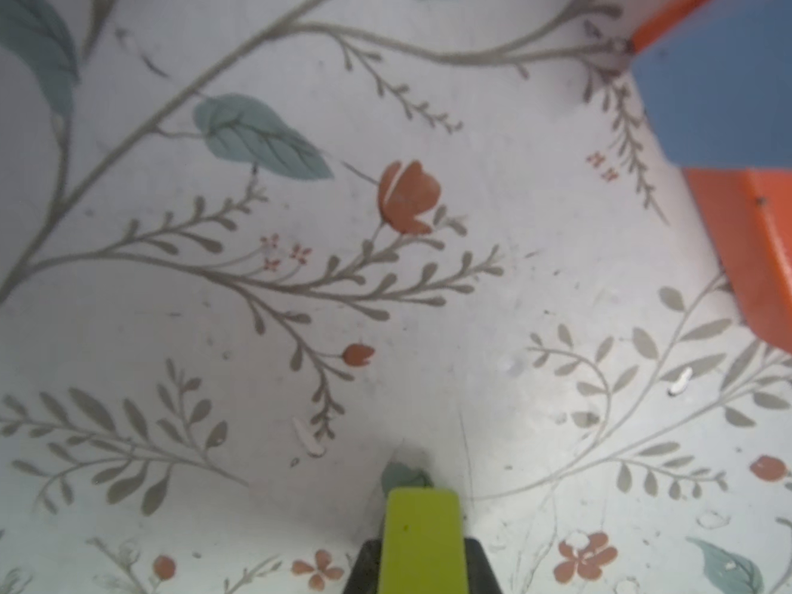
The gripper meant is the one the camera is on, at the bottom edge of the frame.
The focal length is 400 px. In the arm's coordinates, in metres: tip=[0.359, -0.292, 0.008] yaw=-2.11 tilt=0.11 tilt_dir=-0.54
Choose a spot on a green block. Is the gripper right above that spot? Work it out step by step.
Green block: at (422, 593)
Where the gripper would land: (421, 540)
Offset right in the image ~ 0.000 m
Offset up in the image ~ 0.019 m (as if seen from straight overhead; perspective puts the point's pixel below the landing spot)
Image right, in the arm's axes = (cos(yaw), sin(yaw)) = (cos(-2.11), sin(-2.11)) = (-0.513, -0.858)
Image up, in the arm's axes = (-sin(yaw), cos(yaw)) = (0.858, -0.513)
Move = offset right * image right + offset up * image up = 0.000 * (-0.513, -0.858) + 0.019 * (0.858, -0.513) = (0.016, -0.010) m
Target = tip + move = (0.359, -0.292) + (0.016, -0.010) = (0.375, -0.302) m
Distance to move = sqrt(0.016**2 + (-0.010)**2) = 0.019 m
Lined up (within 0.02 m)? 0.019 < 0.02, so yes
